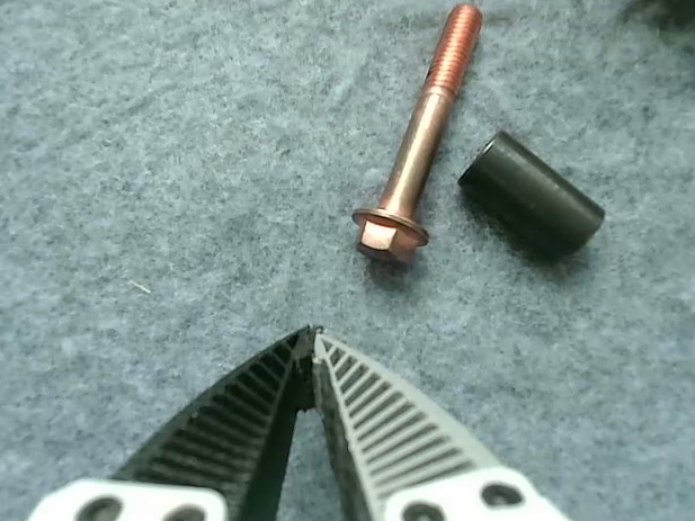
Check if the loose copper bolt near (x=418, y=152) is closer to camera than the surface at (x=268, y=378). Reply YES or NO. NO
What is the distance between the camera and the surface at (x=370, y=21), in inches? 5.8 inches
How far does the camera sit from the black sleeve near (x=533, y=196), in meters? 0.127 meters
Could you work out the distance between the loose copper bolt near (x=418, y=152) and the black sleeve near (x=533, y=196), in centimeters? 3.1 centimeters
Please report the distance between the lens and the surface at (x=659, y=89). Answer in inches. 5.7 inches
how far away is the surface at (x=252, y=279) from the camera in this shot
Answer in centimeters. 14.0 centimeters
